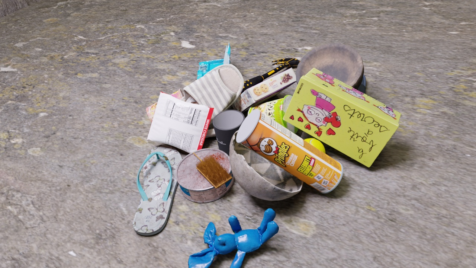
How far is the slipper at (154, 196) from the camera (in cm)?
78.8
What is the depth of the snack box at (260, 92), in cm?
92.8
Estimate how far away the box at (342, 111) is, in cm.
75.3
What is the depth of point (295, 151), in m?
0.646
